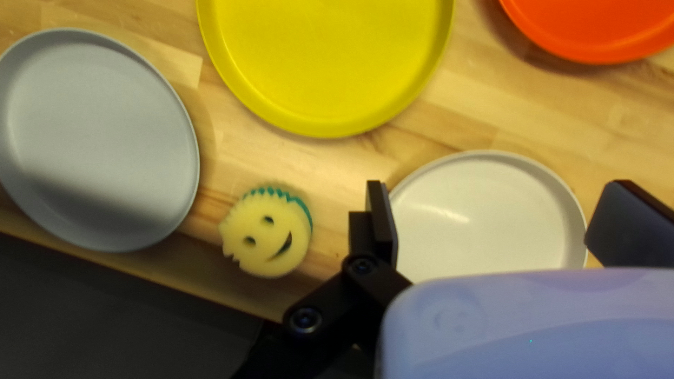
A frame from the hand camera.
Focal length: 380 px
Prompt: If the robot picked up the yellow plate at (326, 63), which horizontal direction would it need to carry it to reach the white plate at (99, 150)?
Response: left

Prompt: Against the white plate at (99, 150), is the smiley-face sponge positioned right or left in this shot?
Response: right

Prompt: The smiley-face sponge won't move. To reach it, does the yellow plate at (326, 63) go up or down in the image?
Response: down

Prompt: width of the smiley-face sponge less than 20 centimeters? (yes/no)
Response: yes

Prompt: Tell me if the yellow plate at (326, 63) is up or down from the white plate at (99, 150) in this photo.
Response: up

